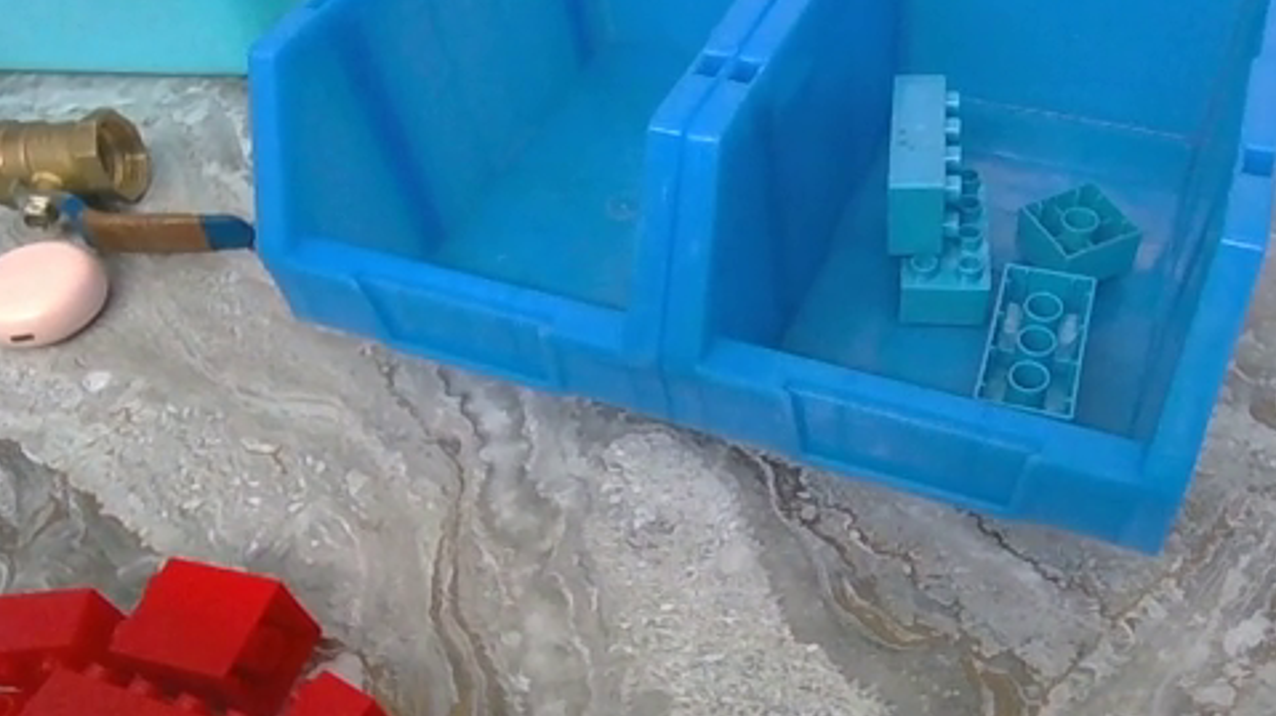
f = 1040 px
[request] Toward which side of the frame must the bright blue plastic bin at (574,126) be moved to get to the small light blue lego at (1074,232)? Say left or right.
[reply] right
[request] With the gripper camera fixed, should the red lego at (217,632) be shifted right or left to centre it horizontally?
[reply] right
[request] width of the small light blue lego at (1074,232) more than 7.4 centimetres?
[reply] no
[request] The red lego at (217,632) doesn't move. Which direction in the frame, up or down, does the small light blue lego at (1074,232) have to travel to reach it?
[reply] down
[request] In this wrist-camera image, is the bright blue plastic bin at (574,126) farther from the camera than the red lego at (217,632) or closer to it?
[reply] farther
